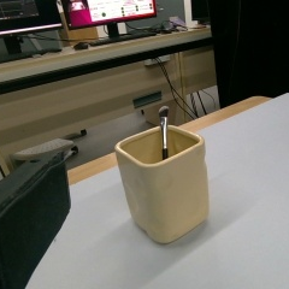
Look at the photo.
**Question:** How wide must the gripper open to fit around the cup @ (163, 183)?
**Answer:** I'd put it at 97 mm.

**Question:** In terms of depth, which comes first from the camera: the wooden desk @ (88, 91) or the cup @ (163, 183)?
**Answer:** The cup, I think.

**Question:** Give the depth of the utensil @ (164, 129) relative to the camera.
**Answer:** 321 mm from the camera.

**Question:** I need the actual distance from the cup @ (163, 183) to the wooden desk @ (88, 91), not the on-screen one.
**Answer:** About 1314 mm apart.

